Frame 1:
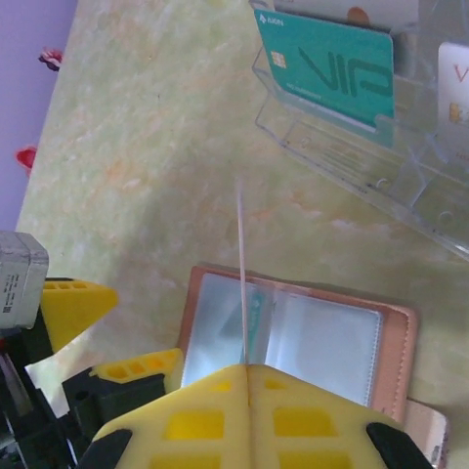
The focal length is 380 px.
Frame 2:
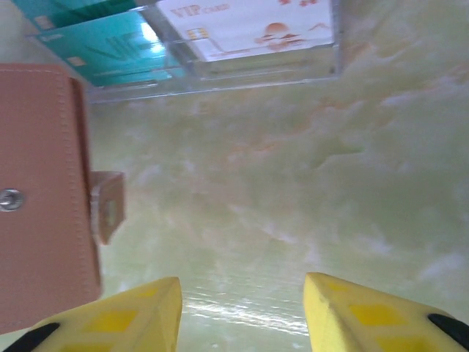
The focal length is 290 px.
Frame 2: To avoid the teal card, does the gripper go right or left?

Right.

